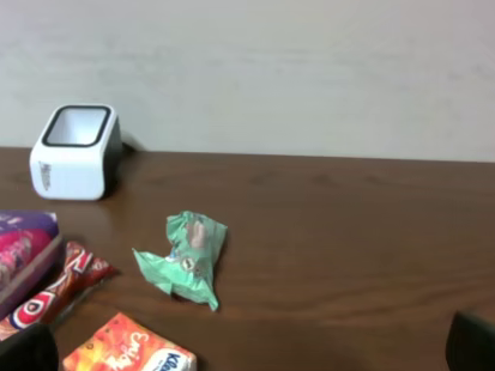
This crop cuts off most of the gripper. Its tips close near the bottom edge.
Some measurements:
1. How much left-right adjustment before the fingers are lined up with the red snack packet @ x=85, y=268?
Left 13.4cm.
2. How big is the sideways gap from the hand to the pale green packet @ x=179, y=273, and which way?
Left 5.3cm.
3. If the end effector travels 8.7cm straight along where it's pointed, does it stop short of the red snack packet @ x=85, y=268? Answer yes or no.
Yes.
4. How far ahead, along the approach direction, is the pale green packet @ x=179, y=273 from the gripper fingers?
19.3cm.
